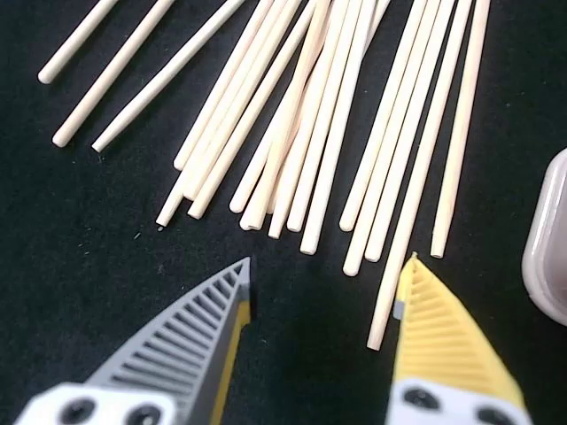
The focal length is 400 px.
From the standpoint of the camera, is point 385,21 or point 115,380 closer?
point 115,380

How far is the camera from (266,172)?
0.174 metres

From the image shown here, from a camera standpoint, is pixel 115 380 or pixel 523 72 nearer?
pixel 115 380

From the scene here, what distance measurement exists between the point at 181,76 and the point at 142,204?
0.214 feet

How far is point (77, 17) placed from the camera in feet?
0.665

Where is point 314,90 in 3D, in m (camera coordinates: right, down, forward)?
(0.014, -0.056, 0.184)

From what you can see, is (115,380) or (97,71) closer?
(115,380)

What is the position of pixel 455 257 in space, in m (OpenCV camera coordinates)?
(0.070, 0.018, 0.163)

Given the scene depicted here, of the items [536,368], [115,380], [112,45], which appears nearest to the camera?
[115,380]

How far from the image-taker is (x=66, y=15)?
20.4 cm

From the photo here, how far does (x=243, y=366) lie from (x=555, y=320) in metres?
0.120

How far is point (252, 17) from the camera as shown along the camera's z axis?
195 millimetres

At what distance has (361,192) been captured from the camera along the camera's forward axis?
17.1 centimetres

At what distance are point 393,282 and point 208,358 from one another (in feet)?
0.308

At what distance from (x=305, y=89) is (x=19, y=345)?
16.2 centimetres

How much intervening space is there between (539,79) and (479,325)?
0.381 ft

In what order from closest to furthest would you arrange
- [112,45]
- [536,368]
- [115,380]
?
[115,380], [536,368], [112,45]

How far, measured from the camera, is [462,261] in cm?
16.2

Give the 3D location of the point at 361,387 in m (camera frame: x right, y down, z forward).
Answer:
(0.029, 0.065, 0.151)

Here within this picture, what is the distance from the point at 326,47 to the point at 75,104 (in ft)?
0.399

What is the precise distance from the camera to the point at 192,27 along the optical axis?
7.87 inches

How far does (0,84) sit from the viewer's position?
19.5 centimetres

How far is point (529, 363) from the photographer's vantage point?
149 mm
